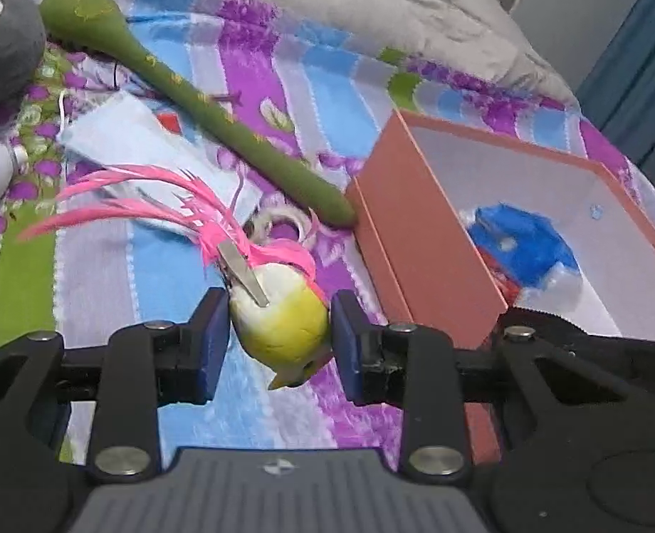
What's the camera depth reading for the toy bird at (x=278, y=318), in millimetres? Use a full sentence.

The distance between the camera and the toy bird at (x=278, y=318) comes out to 142 millimetres.

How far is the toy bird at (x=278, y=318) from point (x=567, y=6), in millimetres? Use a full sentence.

The Euclidean distance from the toy bird at (x=278, y=318) to point (x=567, y=6) measures 2356 millimetres.

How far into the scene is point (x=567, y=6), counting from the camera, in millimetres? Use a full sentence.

From where the picture was taken, point (x=567, y=6) is about 1936 millimetres away.

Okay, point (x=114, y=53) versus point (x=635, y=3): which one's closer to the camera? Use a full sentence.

Comparing point (x=114, y=53) with point (x=635, y=3), the nearer to the camera is point (x=114, y=53).

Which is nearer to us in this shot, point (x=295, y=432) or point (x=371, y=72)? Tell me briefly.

Depth-wise, of point (x=295, y=432) and point (x=371, y=72), the nearer is point (x=295, y=432).

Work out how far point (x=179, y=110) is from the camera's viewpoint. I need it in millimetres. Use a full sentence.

From the viewpoint of this photo, point (x=179, y=110) is 524 millimetres away.

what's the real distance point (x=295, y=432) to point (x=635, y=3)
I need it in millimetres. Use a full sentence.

In the real scene, point (x=295, y=432) and point (x=635, y=3) are separated by 2619 millimetres, point to point.

